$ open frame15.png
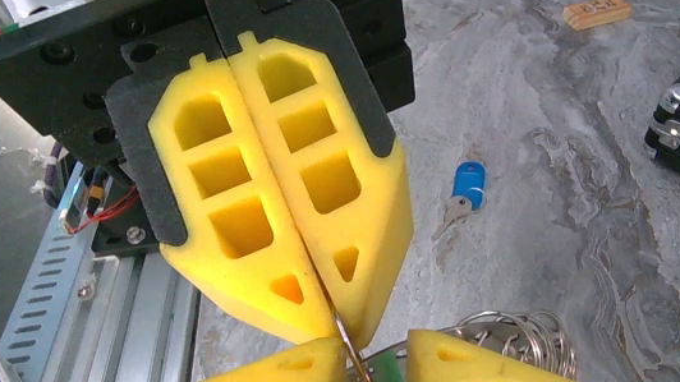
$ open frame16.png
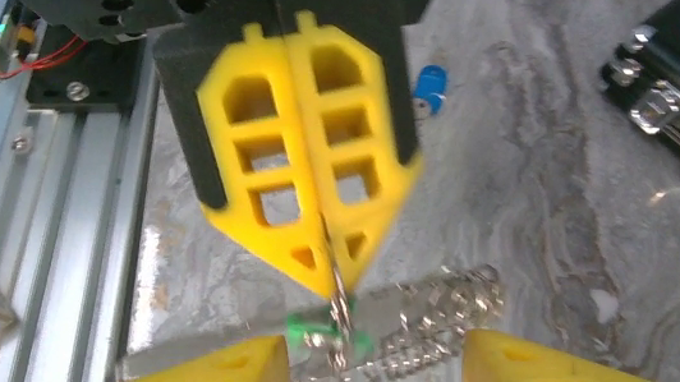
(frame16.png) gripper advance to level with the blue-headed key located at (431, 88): 12.0 inches.
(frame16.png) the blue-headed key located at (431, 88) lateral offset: Right by 1.8 inches.
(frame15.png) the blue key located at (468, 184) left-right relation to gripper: Right.
